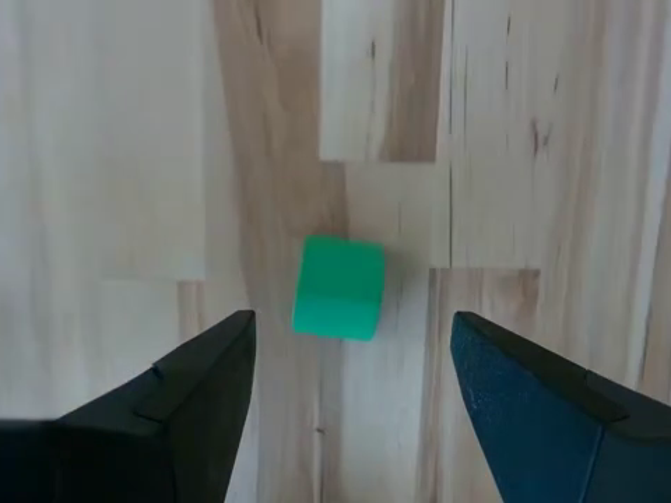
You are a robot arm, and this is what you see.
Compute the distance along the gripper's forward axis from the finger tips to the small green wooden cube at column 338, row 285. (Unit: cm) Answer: about 5.5 cm
